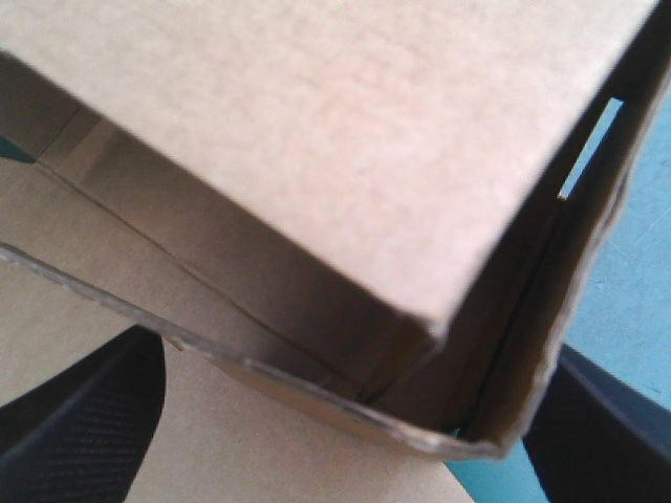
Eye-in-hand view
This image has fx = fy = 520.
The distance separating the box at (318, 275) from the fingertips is 139 millimetres.
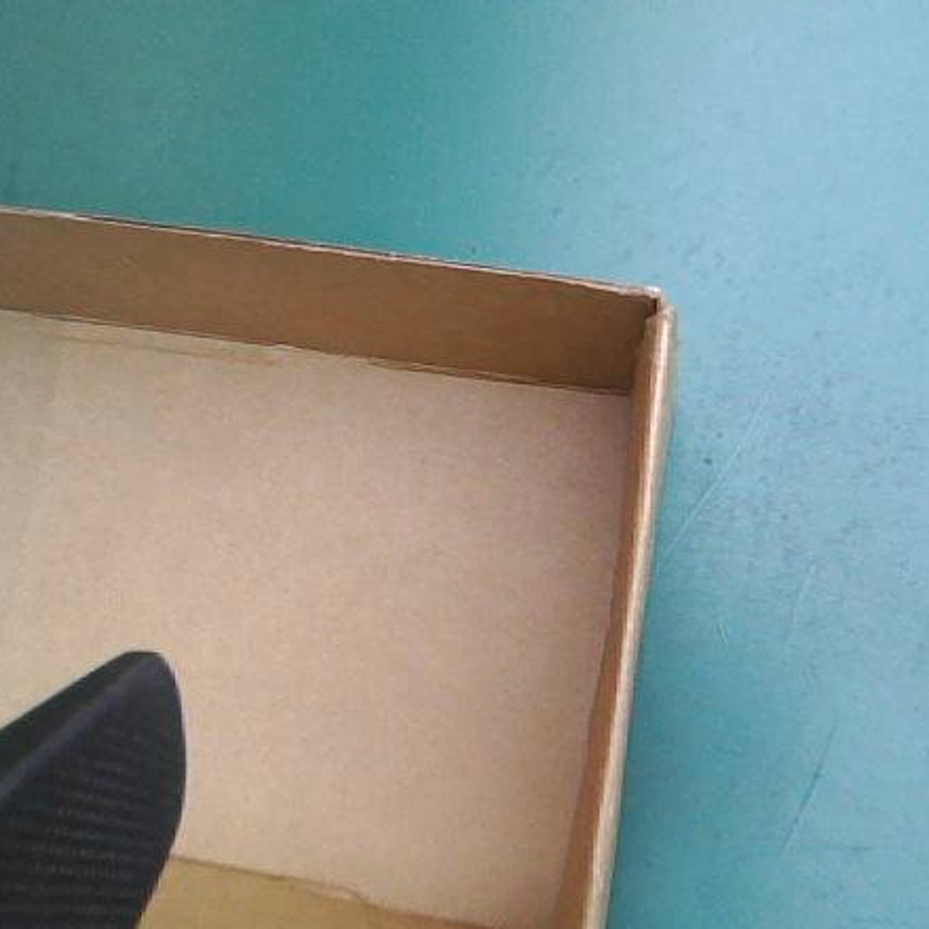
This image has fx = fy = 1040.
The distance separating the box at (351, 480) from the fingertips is 250 millimetres.
